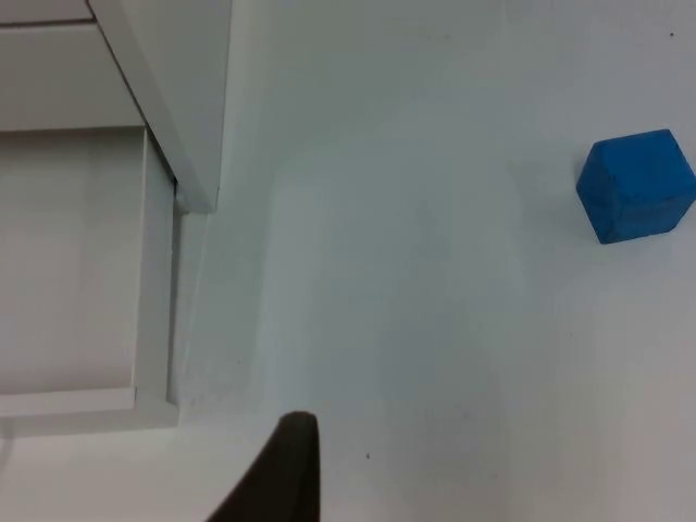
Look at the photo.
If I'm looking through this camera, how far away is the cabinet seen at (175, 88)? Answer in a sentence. The cabinet seen at (175, 88) sits 392 millimetres from the camera.
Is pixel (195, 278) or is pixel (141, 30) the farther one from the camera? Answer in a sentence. Between pixel (195, 278) and pixel (141, 30), the one lying at greater depth is pixel (195, 278).
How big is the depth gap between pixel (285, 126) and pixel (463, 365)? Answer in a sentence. From the camera, pixel (285, 126) is more distant than pixel (463, 365) by 93 millimetres.
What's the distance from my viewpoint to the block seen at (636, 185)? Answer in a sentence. The distance from the camera to the block seen at (636, 185) is 405 millimetres.
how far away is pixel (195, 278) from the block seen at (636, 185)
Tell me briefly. Straight-line distance, the block seen at (636, 185) to pixel (195, 278): 288 millimetres.
